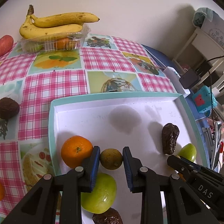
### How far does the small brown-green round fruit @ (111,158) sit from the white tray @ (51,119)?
approx 0.084 m

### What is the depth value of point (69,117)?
Its depth is about 0.143 m.

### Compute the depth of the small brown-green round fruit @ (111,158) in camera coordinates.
It's roughly 0.101 m from the lens.

